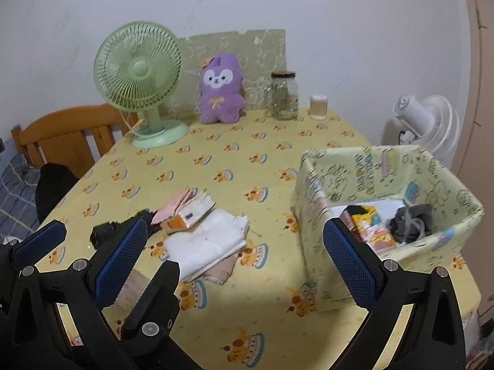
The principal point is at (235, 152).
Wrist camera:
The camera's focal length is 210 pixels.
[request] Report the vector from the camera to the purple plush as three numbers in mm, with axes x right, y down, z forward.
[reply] (-37, -165, 606)
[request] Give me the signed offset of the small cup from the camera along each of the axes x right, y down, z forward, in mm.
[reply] (247, -167, 582)
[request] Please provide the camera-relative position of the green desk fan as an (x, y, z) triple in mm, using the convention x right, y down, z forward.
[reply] (-210, -206, 394)
